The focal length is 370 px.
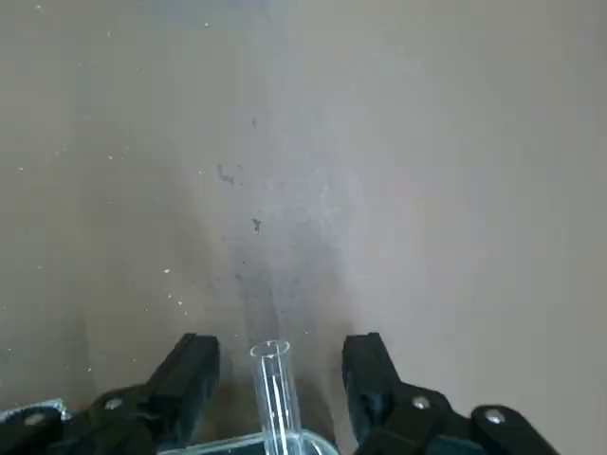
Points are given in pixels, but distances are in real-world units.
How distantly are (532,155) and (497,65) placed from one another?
0.062 meters

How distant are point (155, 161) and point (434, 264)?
6.94 inches

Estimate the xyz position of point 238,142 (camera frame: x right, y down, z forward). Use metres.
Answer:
(-0.041, -0.054, 0.221)

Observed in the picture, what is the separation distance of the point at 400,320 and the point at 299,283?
6.1 centimetres

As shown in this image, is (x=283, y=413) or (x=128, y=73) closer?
(x=283, y=413)

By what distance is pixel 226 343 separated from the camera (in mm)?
205

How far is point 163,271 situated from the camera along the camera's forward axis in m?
0.210

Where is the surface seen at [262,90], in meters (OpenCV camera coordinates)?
(-0.027, -0.087, 0.226)

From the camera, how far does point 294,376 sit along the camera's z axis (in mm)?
203

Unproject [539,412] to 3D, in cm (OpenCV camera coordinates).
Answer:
(12.9, 10.1, 20.1)

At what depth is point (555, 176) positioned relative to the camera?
220 millimetres

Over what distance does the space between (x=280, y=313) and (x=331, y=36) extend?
17.5 cm

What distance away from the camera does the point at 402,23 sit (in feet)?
0.766

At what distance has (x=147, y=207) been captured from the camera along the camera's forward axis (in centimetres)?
21.6

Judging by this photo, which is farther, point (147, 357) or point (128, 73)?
point (128, 73)

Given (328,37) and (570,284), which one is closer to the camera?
(570,284)

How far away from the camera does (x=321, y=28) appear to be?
233 millimetres

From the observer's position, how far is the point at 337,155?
22.1cm

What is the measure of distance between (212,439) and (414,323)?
128 millimetres

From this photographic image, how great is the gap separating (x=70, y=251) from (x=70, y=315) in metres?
0.036

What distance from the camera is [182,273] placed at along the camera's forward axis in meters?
0.210
